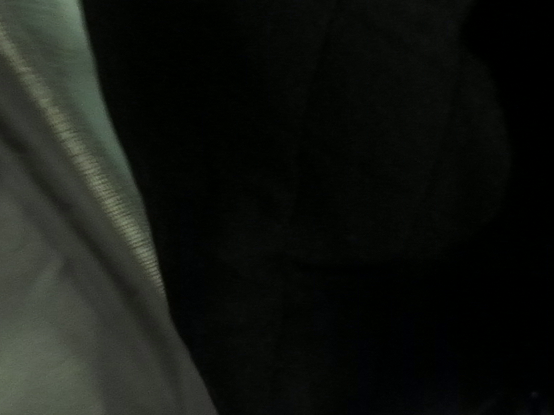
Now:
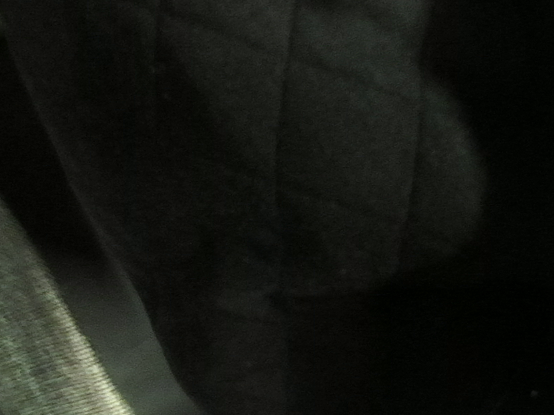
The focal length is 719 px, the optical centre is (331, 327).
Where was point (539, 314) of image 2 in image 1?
moved
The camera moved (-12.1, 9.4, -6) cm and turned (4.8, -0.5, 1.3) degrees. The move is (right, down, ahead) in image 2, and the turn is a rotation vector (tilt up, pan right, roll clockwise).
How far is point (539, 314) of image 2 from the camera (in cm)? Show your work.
Match in image 1: it moved, so can't triangulate
Depth ≈ 14.1 cm
